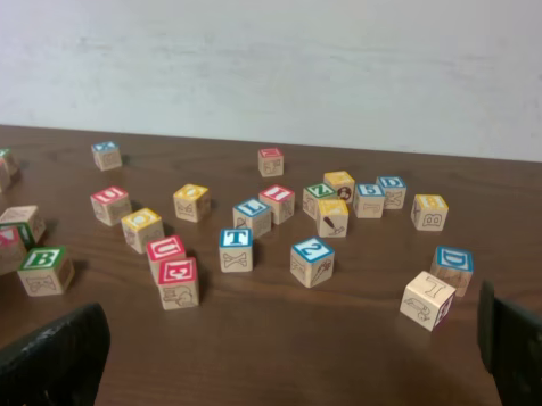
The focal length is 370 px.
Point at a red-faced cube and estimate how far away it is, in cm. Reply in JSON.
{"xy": [277, 197], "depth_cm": 41.5}
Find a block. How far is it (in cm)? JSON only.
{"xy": [428, 292], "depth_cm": 29.9}
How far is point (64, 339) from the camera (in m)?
0.075
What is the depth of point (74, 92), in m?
0.623
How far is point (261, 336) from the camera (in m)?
0.294
